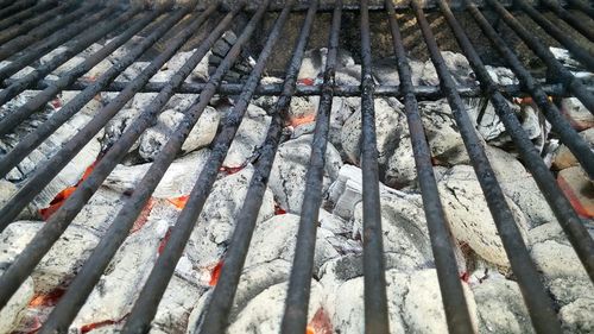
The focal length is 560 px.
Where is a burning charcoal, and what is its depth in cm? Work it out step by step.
Pixel: (124, 277)
Opposite edges: (81, 327), (164, 220)
Span in pixels = sqrt((164 - 81)^2 + (327 - 220)^2) = 135 px
Physical span: about 7.0 cm
Depth = focal length * physical span / span in pixels = 560 * 7.0 / 135 = 29.0 cm
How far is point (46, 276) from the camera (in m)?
0.293
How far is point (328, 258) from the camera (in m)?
0.290
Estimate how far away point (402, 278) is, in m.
0.267
